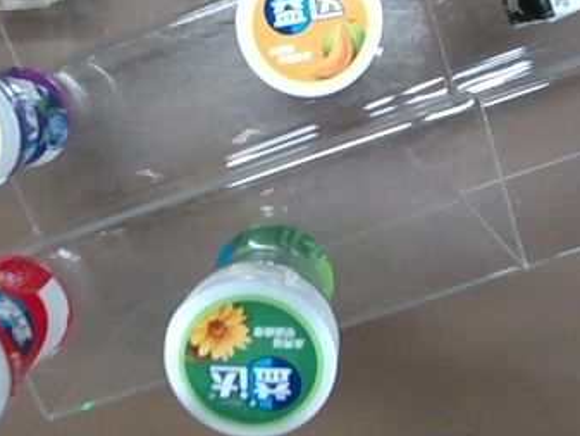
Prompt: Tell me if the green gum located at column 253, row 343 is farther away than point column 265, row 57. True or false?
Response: false

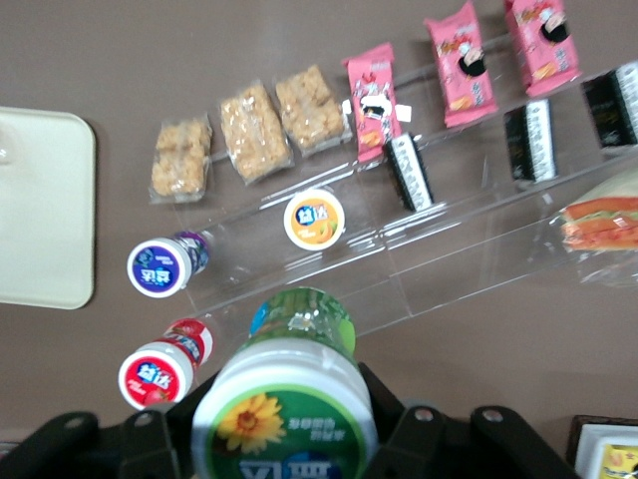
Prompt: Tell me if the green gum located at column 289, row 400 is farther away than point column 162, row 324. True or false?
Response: false

